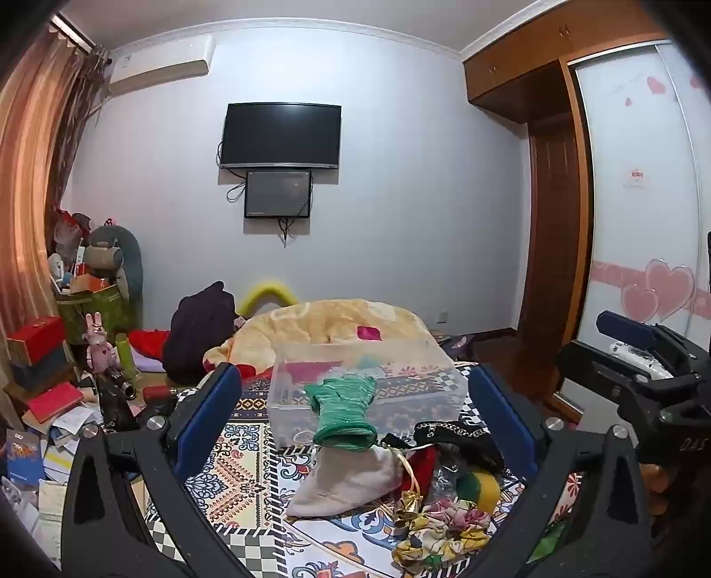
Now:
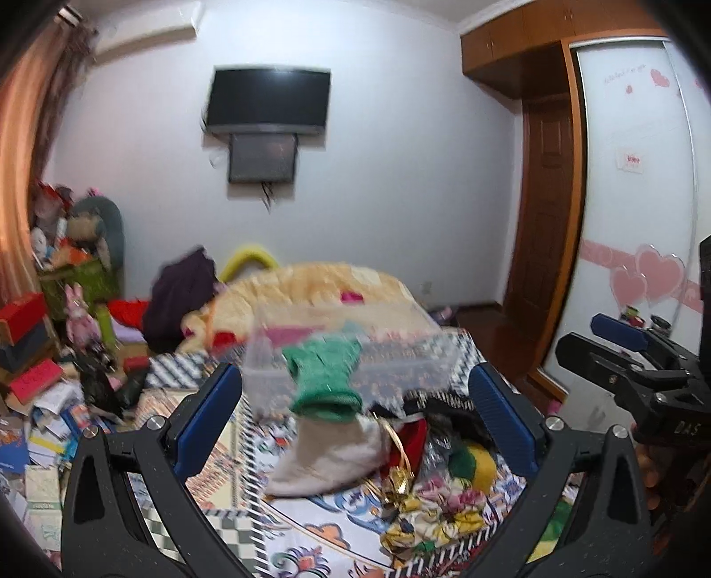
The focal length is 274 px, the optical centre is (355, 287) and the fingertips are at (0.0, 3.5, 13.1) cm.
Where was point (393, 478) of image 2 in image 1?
[404, 500]
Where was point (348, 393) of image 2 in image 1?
[364, 426]
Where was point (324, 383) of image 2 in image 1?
[342, 416]
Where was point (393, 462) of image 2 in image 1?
[405, 486]
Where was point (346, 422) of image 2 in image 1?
[363, 451]
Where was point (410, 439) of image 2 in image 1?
[420, 466]
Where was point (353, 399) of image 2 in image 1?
[368, 431]
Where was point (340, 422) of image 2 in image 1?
[356, 451]
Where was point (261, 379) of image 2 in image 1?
[283, 413]
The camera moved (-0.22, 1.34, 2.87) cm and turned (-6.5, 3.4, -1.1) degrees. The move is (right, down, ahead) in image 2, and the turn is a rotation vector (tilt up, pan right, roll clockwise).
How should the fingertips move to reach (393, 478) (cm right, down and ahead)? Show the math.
Match in image 1: (404, 500)
Lens distortion: too large to triangulate
Depth by eye ≈ 17.4 cm
Right of the camera ≈ 2.9 cm
Down from the camera ≈ 15.0 cm
From the fingertips = (right, down, depth) - fingertips = (2.9, 15.0, 17.4) - (0.0, 3.5, 13.1) = (2.9, 11.5, 4.3) cm
Between the fingers? no
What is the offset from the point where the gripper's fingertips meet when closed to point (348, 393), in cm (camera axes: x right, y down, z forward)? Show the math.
Match in image 1: (364, 426)
Lens distortion: small
Corrected for the turn = (364, 426) rotated by (6.5, -3.4, 1.1) degrees = (345, 389)
Disparity in y = 389 - 393 = -4 px, too small to triangulate
Depth by eye ≈ 20.9 cm
Right of the camera ≈ -0.6 cm
Down from the camera ≈ 8.6 cm
From the fingertips = (right, down, depth) - fingertips = (-0.6, 8.6, 20.9) - (0.0, 3.5, 13.1) = (-0.6, 5.1, 7.8) cm
Between the fingers? no
